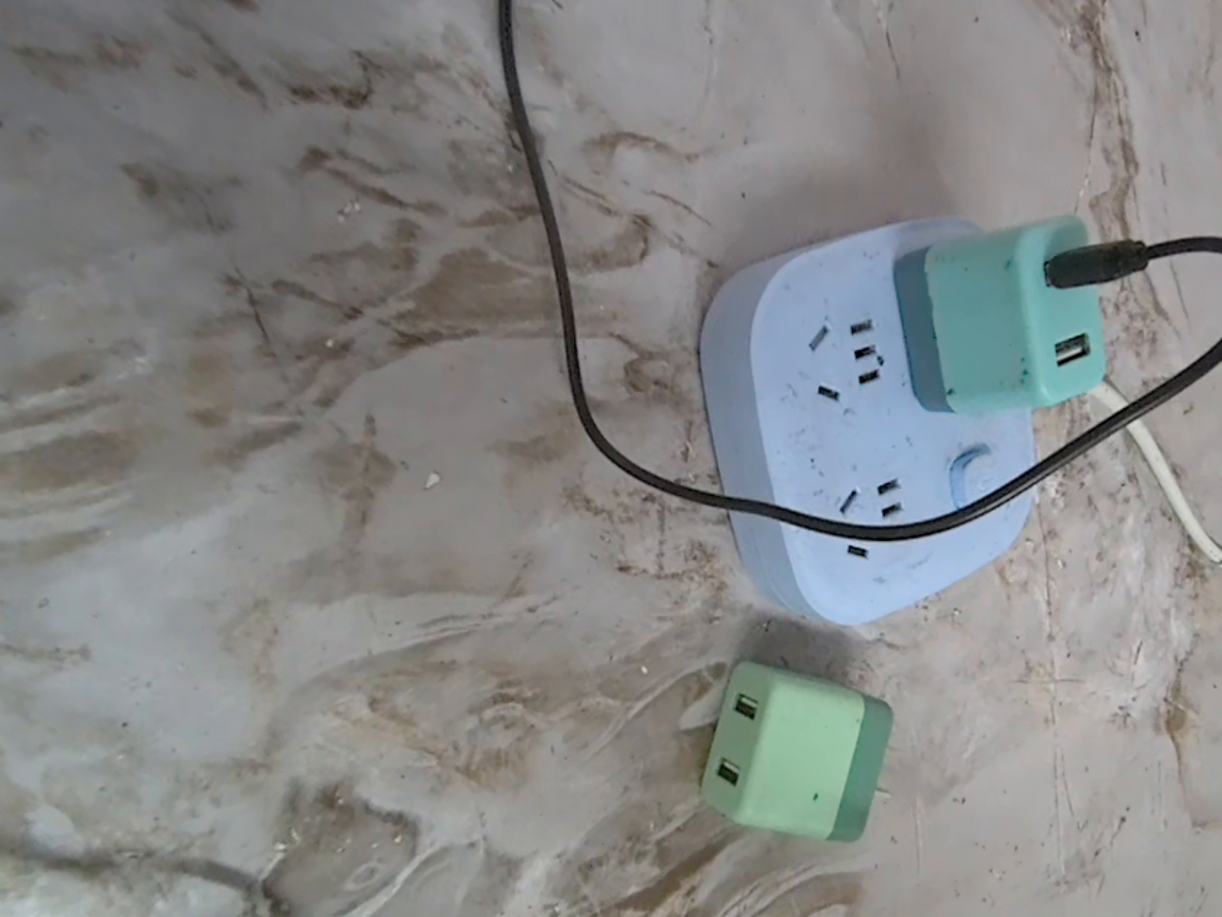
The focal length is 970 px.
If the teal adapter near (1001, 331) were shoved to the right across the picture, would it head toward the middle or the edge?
The edge.
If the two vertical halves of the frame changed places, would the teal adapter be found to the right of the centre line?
No.
